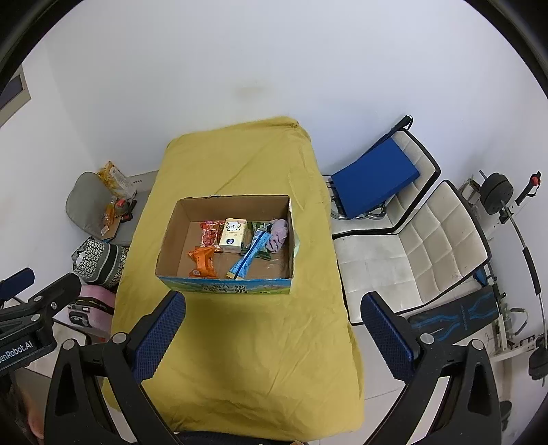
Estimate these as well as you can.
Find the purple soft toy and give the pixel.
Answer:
278,234
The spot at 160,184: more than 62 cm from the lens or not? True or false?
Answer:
True.
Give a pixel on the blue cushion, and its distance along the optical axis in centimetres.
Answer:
373,181, 95.3 cm
